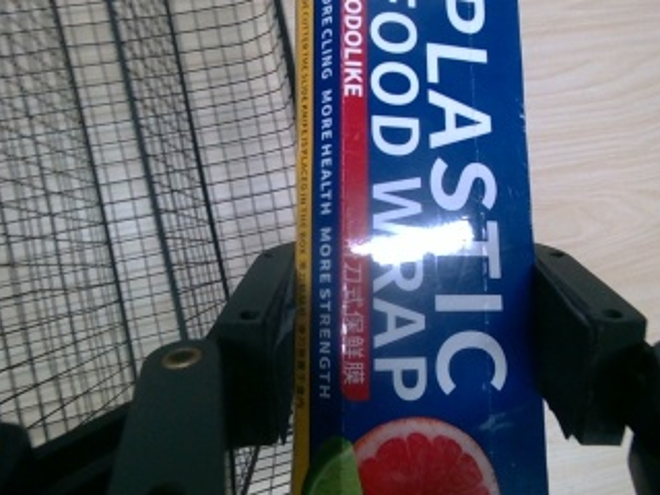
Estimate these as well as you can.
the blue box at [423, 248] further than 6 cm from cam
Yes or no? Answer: yes
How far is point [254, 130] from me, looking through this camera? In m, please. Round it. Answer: 0.34 m, roughly.
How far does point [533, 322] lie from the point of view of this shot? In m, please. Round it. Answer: The camera is 0.08 m from point [533, 322].
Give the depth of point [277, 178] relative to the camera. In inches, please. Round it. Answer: 13 in or so.
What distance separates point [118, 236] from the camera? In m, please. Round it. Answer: About 0.33 m from the camera.
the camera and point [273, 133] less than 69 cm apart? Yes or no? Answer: yes
